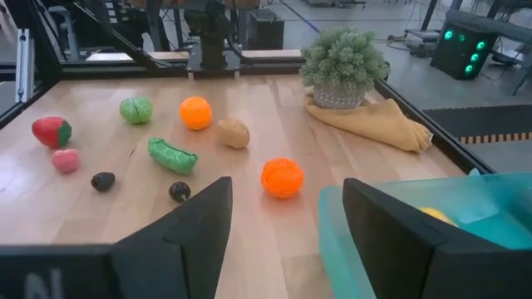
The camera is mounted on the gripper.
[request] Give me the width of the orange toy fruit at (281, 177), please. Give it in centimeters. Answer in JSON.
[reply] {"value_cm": 5.1}
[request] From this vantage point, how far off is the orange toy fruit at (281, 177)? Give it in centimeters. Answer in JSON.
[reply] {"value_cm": 32.3}
